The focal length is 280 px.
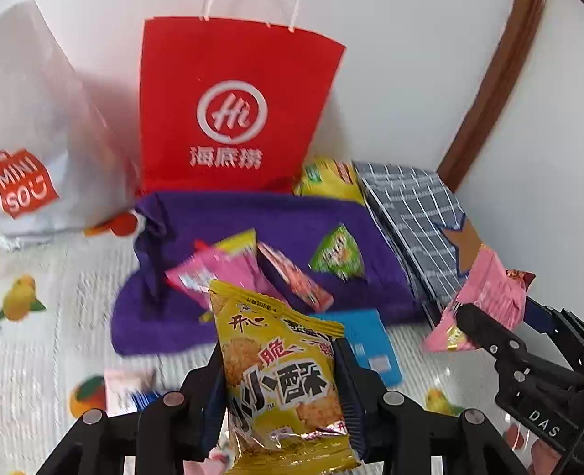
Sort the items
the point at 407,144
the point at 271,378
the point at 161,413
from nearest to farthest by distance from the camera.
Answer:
the point at 161,413
the point at 271,378
the point at 407,144

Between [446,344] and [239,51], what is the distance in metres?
0.334

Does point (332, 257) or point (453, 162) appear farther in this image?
point (453, 162)

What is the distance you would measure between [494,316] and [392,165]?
1.497 feet

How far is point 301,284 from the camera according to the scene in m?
0.328

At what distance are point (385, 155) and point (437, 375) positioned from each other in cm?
47.5

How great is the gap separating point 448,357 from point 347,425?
1.145 ft

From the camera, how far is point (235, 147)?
351mm

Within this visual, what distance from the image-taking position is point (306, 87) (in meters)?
0.311

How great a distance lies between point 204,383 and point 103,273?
28.7cm

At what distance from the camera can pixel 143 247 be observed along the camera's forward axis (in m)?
0.274

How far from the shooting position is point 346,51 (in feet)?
1.326

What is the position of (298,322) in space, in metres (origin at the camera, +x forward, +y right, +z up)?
(0.110, 0.003, -0.034)

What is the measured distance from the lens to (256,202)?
0.409m

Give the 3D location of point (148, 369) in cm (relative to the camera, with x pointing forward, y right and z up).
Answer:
(22.5, -14.0, -12.5)

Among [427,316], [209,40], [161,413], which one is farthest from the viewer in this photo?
[427,316]

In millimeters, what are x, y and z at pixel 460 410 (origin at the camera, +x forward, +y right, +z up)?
(271, 230, -221)

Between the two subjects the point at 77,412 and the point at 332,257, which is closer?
the point at 77,412

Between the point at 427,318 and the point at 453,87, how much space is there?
517 mm

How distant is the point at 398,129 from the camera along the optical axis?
560mm

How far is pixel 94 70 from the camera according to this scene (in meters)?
0.283

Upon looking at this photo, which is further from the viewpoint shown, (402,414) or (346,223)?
(346,223)

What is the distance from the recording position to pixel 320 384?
83 mm
